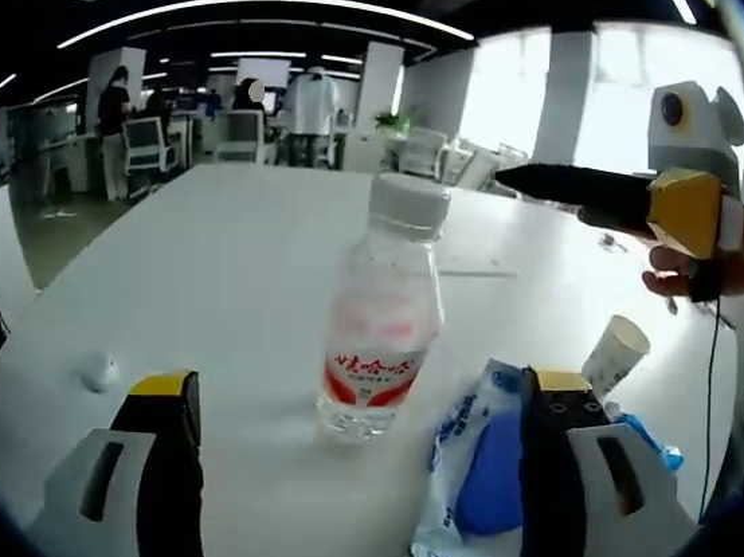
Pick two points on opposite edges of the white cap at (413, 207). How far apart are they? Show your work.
Physical size ≈ 3.0 cm
Endpoints: (370, 197), (445, 216)
Size in the image = √((445 - 370)² + (216 - 197)²) = 77 px
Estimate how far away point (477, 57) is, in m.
3.353
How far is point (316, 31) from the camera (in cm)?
410.8
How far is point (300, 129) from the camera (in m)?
2.433
